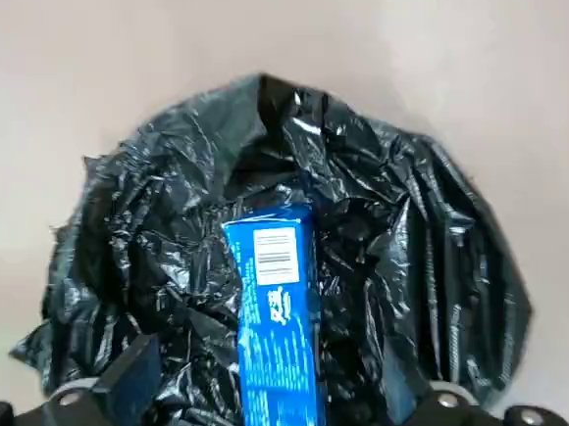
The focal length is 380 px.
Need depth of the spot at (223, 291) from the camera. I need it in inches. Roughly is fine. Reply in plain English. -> Measured from the camera, the spot at (223, 291) is 12 in away.
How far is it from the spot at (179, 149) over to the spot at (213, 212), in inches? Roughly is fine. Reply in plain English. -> The distance from the spot at (179, 149) to the spot at (213, 212) is 2 in.
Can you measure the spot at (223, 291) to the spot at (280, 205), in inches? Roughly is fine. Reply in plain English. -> distance from the spot at (223, 291) to the spot at (280, 205) is roughly 4 in
